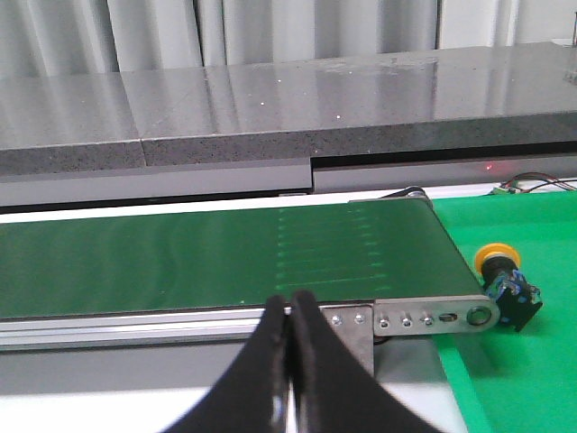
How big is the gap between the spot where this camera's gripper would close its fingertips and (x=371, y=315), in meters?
0.197

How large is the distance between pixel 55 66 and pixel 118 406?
113.8 centimetres

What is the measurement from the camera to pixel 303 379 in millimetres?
78

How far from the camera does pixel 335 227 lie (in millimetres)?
393

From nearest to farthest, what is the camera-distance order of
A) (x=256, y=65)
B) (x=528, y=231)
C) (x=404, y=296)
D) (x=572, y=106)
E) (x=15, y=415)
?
(x=404, y=296) → (x=15, y=415) → (x=528, y=231) → (x=572, y=106) → (x=256, y=65)

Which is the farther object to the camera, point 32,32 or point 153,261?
point 32,32

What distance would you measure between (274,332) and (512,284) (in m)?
0.315

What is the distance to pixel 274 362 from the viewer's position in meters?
0.081

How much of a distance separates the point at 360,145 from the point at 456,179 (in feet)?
0.493

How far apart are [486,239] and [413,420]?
46.4cm

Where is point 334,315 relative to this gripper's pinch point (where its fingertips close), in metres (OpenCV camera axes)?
(0.030, 0.042, 0.186)

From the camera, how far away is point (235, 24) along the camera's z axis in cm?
113.5

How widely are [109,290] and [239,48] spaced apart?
0.958m

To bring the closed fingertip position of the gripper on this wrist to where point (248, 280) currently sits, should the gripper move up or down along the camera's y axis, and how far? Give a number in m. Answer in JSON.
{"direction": "down", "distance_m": 0.024}

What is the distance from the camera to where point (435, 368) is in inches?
13.20

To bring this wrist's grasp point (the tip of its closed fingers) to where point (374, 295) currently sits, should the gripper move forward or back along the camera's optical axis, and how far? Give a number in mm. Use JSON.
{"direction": "forward", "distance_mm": 188}

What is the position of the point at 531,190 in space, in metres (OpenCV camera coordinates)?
(0.314, -0.019, 0.572)

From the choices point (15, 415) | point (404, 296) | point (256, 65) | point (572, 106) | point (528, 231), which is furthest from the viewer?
point (256, 65)

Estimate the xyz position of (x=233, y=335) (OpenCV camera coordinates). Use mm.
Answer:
(-37, 91, 313)

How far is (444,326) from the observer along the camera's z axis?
0.300 metres

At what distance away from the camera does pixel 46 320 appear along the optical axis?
311mm

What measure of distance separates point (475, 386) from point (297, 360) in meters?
0.277

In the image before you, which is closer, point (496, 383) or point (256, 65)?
point (496, 383)

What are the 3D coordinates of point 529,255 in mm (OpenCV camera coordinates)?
(246, 50, 451)

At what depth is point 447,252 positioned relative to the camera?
0.347 meters

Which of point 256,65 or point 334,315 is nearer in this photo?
point 334,315

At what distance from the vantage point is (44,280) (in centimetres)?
35.1
